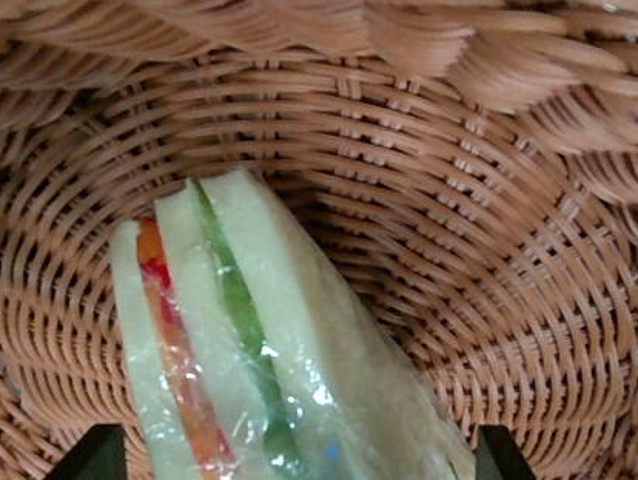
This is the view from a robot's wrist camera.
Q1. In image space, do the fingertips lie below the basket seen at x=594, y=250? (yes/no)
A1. yes

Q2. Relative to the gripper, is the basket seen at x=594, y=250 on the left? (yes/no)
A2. no

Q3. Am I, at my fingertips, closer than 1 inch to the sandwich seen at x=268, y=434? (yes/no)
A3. no

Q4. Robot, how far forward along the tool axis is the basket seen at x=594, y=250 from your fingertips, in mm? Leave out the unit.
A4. 7

